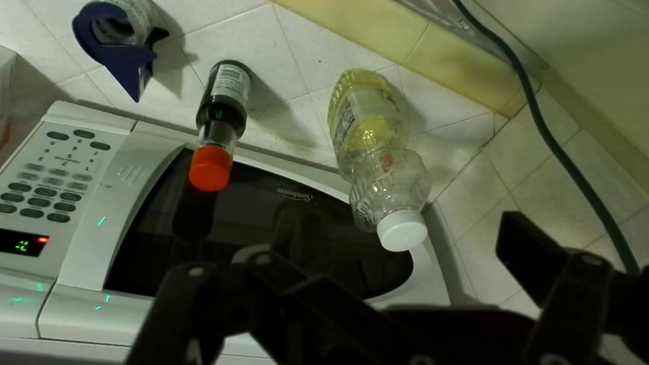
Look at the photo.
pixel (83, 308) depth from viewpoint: 11 in
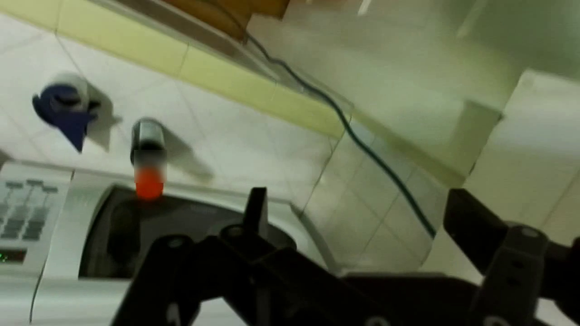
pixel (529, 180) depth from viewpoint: 15 in
